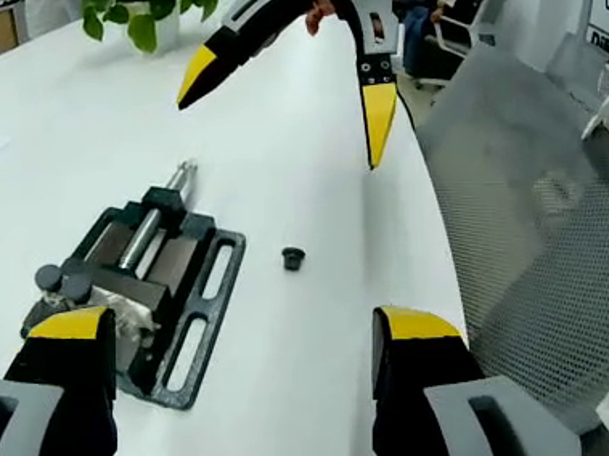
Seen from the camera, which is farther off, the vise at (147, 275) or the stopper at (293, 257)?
the stopper
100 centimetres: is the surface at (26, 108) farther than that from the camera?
no
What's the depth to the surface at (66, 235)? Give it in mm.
257 millimetres
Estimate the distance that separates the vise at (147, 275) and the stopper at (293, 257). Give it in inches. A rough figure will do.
4 inches
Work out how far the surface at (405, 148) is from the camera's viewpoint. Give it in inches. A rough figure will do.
17 inches
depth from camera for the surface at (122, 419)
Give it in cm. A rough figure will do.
16 centimetres
